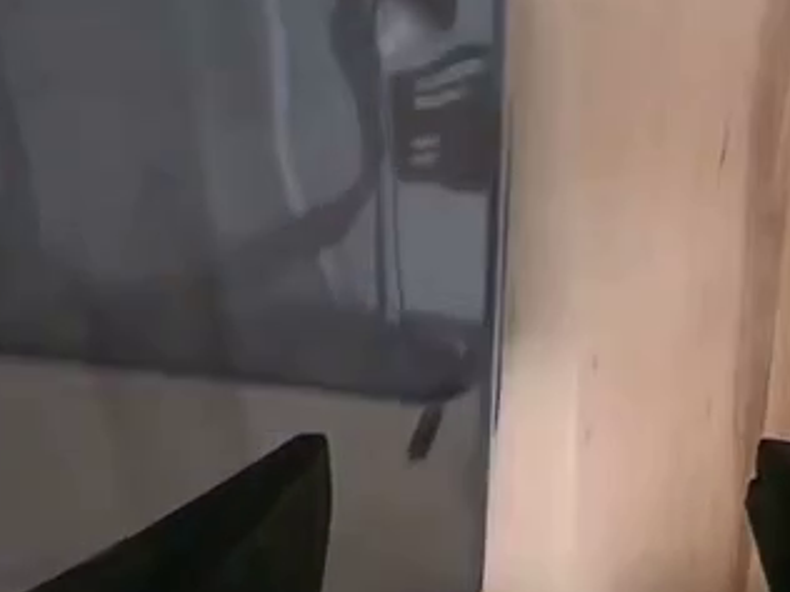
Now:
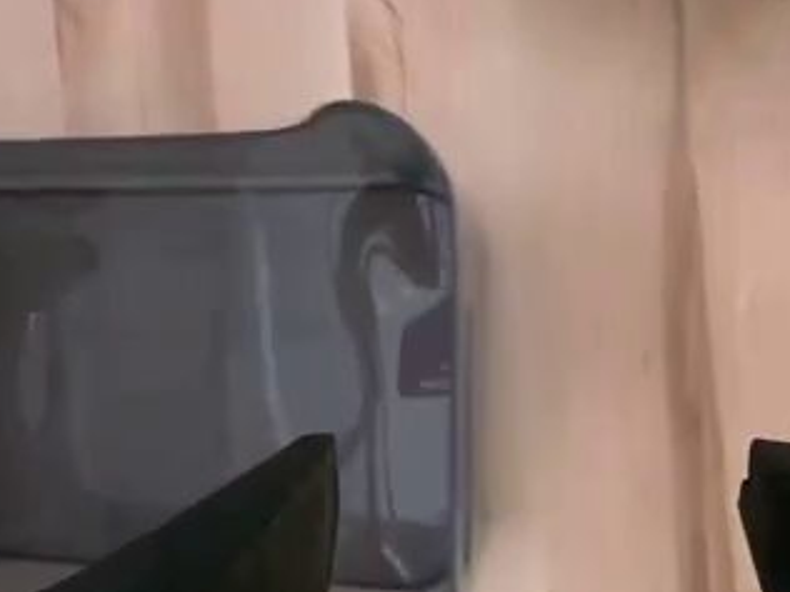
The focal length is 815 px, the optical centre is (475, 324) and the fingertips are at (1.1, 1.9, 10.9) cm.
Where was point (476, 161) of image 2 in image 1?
out of view
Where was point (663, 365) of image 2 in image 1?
[745, 158]
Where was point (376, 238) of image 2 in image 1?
out of view
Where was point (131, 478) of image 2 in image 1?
[103, 261]
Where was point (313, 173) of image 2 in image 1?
out of view
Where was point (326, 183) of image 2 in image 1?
out of view
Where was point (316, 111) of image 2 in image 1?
out of view
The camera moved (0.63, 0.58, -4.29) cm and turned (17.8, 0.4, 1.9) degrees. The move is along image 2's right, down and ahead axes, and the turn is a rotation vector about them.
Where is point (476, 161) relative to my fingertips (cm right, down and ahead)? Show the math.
Same point in image 1: out of view, so can't triangulate
Estimated depth ≈ 22.8 cm
Right of the camera = (x - centre x) · depth / focal length = (476 - 475) · 22.8 / 815 = 0.0 cm
Down from the camera = (y - centre y) · depth / focal length = (161 - 324) · 22.8 / 815 = -4.6 cm
Offset = (right, down, depth) - fingertips = (0.0, -4.6, 22.8) - (1.1, 1.9, 10.9) = (-1.1, -6.5, 11.9) cm
Between the fingers? no
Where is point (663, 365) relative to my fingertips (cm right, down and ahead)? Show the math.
Same point in image 1: (745, 158)
Lens distortion: small
Without the rotation = (745, 158) rotated by (-17.8, -0.4, -1.9) degrees = (733, 405)
Parallax in x = 733 - 663 = 70 px
Pixels from centre = 733 - 475 = 258 px
Depth = (focal length · move right - pixels from centre · move ahead) / parallax = (815 · 0.63 - 258 · (-4.29)) / 70 = (513.45 - (-1106.82)) / 70 = 1620.27 / 70 = 23.1 cm
Right of the camera = (x - centre x) · depth / focal length = (663 - 475) · 23.1 / 815 = 5.3 cm
Down from the camera = (y - centre y) · depth / focal length = (365 - 324) · 23.1 / 815 = 1.2 cm
Offset = (right, down, depth) - fingertips = (5.3, 1.2, 23.1) - (1.1, 1.9, 10.9) = (4.2, -0.7, 12.2) cm
Between the fingers? no
